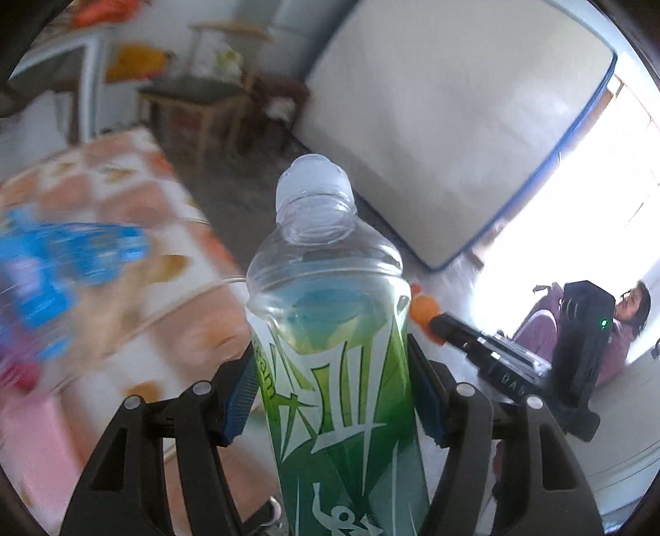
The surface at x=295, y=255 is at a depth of 0.10 m.
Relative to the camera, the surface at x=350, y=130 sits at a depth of 1.26 m.
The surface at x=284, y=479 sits 0.07 m from the camera.
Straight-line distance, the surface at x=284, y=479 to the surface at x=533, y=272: 2.36 m.
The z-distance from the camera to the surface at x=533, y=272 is 1.66 m.
